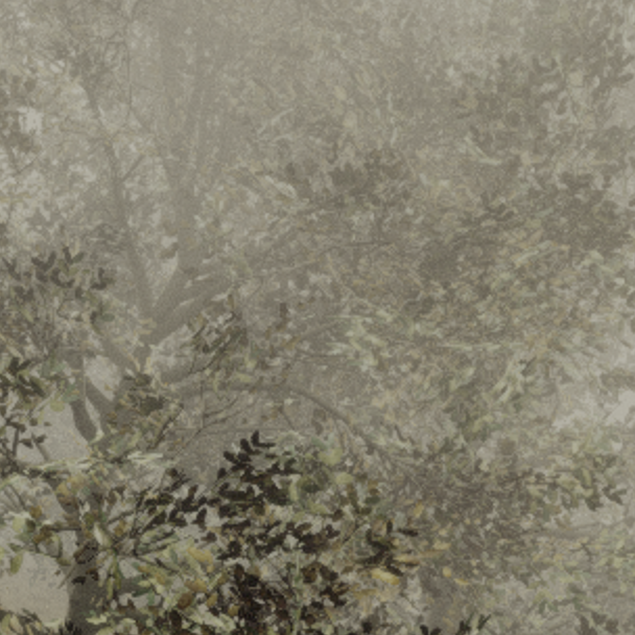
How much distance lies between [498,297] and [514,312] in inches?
8.8

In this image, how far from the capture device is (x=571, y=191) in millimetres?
7190

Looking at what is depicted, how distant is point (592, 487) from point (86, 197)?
7866mm

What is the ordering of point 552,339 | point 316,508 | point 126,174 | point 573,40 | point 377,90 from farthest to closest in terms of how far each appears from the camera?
point 126,174
point 377,90
point 573,40
point 552,339
point 316,508

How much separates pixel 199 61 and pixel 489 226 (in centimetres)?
515

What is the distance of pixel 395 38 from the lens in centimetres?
855

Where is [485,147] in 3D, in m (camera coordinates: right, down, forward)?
(1.89, -1.97, 8.27)

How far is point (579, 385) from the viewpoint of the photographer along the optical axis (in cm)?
1567

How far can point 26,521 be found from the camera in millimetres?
4701

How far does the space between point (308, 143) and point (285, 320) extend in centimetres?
323

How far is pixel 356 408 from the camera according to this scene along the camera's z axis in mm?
11128

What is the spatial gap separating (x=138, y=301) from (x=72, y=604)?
14.2ft

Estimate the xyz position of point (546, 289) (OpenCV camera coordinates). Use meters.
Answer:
(2.17, -0.26, 6.94)

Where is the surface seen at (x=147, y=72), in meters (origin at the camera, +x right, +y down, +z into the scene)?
(-3.03, -4.26, 11.54)

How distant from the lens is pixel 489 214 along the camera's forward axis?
7.03 metres

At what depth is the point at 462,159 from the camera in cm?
778

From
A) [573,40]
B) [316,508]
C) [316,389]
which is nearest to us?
[316,508]

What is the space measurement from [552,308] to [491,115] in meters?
2.10

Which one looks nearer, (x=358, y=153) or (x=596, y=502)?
(x=596, y=502)

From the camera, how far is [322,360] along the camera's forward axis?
977 centimetres

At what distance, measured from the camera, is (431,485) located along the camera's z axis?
30.3 ft

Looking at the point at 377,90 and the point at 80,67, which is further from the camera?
the point at 377,90

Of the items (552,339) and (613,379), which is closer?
(552,339)
